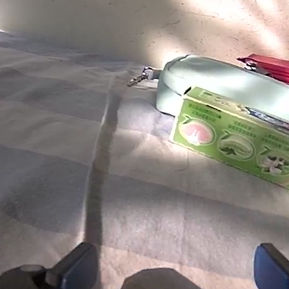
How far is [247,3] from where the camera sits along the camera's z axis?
40.9 centimetres

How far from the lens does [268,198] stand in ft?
0.848

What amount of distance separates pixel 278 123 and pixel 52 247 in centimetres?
18.4

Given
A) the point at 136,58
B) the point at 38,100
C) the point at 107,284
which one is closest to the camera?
the point at 107,284

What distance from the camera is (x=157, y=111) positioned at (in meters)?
0.338

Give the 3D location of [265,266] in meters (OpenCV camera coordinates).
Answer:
(0.040, 0.041, 0.123)

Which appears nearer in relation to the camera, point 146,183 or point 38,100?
point 146,183

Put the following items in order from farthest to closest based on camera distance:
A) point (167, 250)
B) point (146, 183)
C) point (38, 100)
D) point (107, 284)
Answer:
1. point (38, 100)
2. point (146, 183)
3. point (167, 250)
4. point (107, 284)

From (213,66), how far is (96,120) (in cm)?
12.3

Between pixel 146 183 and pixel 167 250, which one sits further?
pixel 146 183

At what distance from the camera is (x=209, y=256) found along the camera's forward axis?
0.652ft

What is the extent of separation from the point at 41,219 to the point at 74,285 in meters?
0.090

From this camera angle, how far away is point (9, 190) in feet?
0.680

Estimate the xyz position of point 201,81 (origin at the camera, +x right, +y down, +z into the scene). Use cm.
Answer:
(4.7, -5.2, 32.0)

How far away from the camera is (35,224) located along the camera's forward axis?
0.635 feet

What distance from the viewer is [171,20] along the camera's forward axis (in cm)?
43.0

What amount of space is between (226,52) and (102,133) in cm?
22.4

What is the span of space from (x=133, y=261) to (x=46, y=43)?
1.061 ft

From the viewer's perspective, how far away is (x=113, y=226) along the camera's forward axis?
0.670ft

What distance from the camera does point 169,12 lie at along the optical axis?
1.397ft

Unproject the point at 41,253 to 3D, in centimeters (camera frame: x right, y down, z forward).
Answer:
(-4.9, 5.1, 17.7)

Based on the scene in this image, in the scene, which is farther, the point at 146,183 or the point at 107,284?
the point at 146,183

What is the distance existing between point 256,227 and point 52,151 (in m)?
0.138
